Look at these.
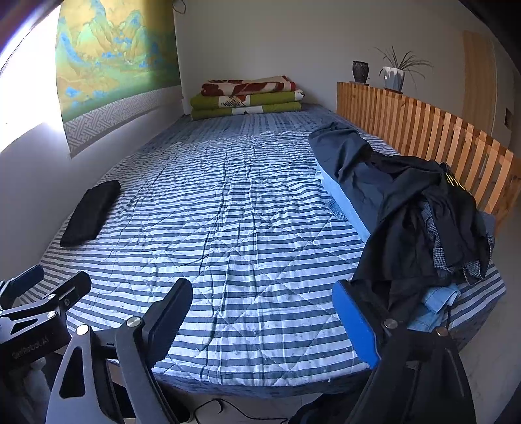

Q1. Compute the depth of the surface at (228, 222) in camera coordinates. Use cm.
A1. 45.0

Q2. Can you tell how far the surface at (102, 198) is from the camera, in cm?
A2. 51.8

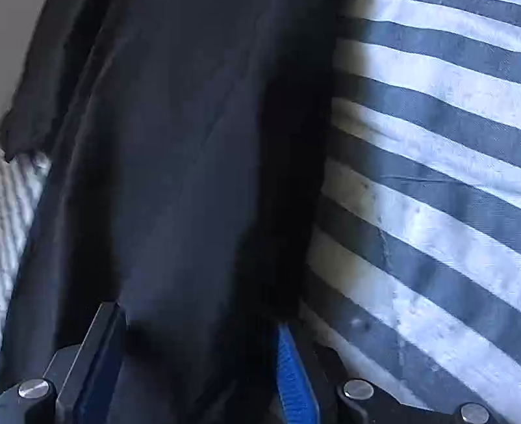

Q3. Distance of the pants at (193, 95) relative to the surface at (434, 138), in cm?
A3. 10.5

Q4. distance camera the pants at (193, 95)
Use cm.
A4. 16.9

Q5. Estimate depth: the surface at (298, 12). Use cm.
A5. 13.3

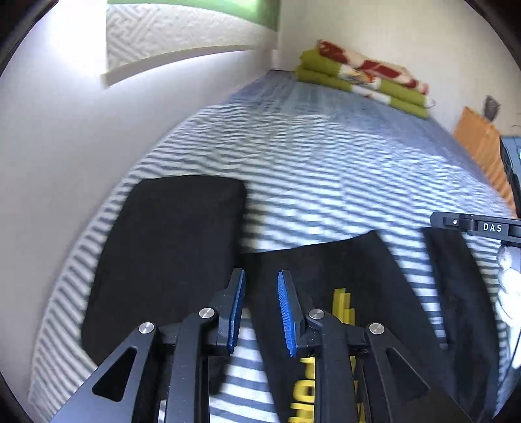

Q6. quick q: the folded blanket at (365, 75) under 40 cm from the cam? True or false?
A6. False.

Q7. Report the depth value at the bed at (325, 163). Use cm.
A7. 40.3

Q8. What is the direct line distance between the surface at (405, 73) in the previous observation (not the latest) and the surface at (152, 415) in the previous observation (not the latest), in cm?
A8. 14.3

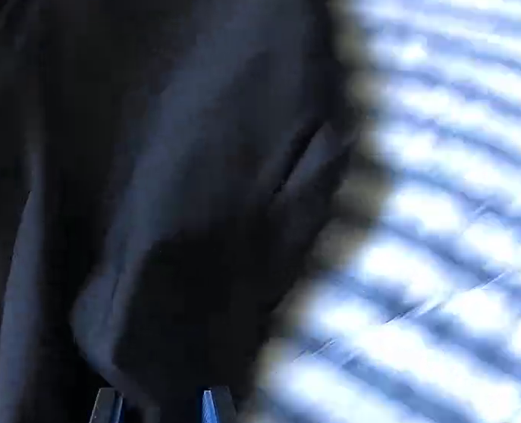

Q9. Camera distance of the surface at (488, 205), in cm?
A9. 14.7

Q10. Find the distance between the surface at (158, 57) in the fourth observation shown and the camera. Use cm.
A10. 20.3

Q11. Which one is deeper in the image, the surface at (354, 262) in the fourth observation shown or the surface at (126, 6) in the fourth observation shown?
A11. surface at (126, 6) in the fourth observation shown

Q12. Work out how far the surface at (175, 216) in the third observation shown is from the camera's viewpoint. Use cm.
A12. 23.9

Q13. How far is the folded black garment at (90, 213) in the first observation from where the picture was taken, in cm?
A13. 47.0

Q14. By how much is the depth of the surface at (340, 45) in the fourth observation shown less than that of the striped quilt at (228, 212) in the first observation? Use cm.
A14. 28.1

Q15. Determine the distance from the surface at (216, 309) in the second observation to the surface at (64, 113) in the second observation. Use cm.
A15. 25.5

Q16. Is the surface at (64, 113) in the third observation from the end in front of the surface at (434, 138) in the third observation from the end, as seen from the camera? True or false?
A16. False.

